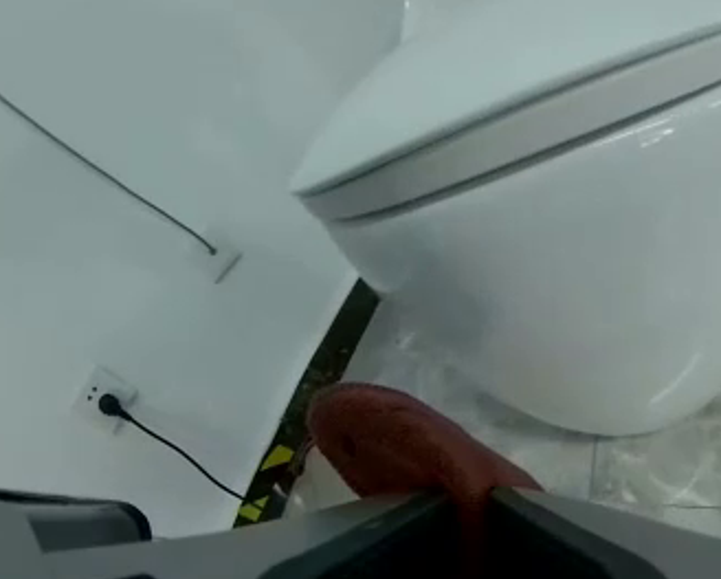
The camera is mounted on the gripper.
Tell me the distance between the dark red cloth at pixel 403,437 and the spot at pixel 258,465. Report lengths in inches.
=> 26.2 inches.
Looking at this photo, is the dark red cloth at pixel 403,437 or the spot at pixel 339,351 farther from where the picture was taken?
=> The spot at pixel 339,351.
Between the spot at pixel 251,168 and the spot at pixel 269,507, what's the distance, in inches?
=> 28.7 inches.
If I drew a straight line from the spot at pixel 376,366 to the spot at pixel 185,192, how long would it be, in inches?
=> 21.5 inches.
